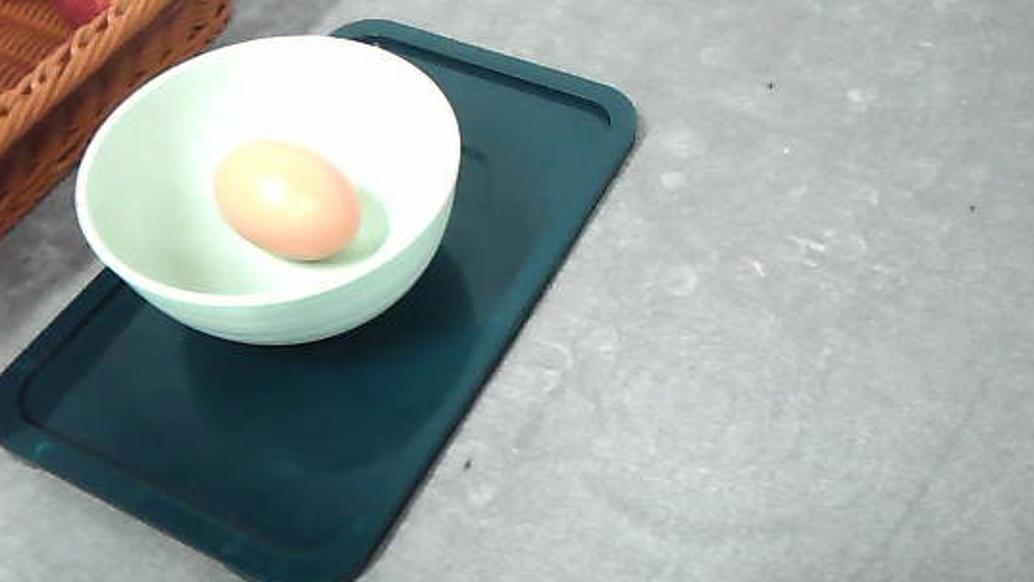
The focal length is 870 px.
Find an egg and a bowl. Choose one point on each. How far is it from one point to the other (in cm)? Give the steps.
Egg: pixel (282, 195), depth ≈ 32.6 cm
Bowl: pixel (345, 99), depth ≈ 34.6 cm
Gap in the image plane ≈ 4.8 cm
Depth gap = 34.6 - 32.6 = 2.0 cm
Straight-line distance = √(gap in the image plane² + depth gap²) = √(4.8² + 2.0²) = 5.2 cm
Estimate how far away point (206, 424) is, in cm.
32.0
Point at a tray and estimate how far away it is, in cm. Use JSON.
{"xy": [278, 457], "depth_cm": 31.1}
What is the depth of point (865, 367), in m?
0.33
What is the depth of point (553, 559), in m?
0.29
